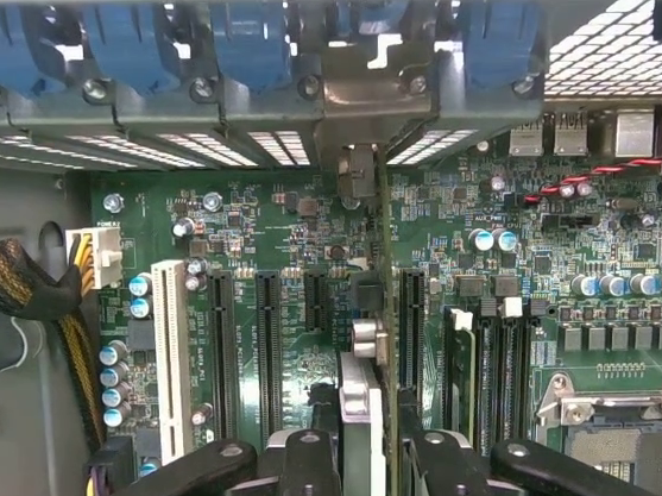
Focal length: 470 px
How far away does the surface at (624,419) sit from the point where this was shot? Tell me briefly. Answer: Looks like 0.205 meters.
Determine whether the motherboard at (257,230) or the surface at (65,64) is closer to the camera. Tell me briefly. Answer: The surface at (65,64) sits closer.
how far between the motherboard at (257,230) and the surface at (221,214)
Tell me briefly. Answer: Around 0.016 meters, point to point.
